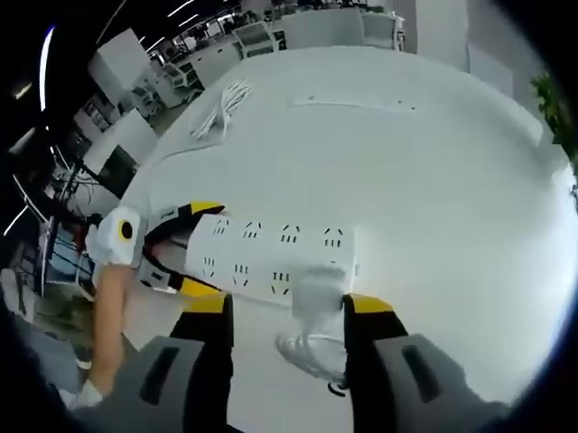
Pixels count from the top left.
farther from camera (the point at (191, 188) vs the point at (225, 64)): The point at (225, 64).
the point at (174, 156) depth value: 0.400m.
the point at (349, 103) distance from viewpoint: 0.336m.
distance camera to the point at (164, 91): 2.378m.
